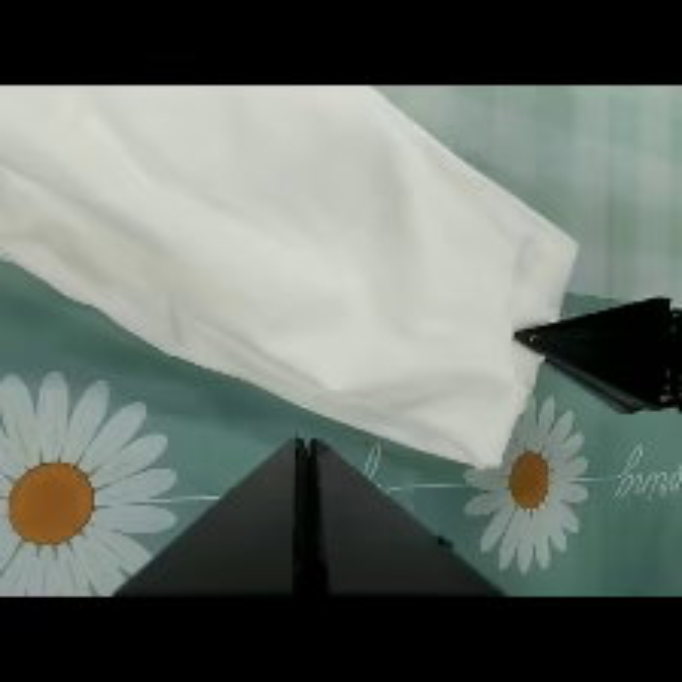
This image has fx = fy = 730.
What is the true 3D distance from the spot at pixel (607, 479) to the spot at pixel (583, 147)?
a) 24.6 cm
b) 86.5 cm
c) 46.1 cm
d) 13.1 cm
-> a
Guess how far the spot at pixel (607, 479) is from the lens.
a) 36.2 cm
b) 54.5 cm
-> b
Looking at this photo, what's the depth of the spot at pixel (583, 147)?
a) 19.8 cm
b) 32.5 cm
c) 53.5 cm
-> c
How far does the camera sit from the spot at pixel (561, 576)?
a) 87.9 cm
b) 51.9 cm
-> b
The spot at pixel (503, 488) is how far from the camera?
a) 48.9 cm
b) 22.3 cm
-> a
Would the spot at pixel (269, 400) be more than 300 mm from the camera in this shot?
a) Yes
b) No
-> a
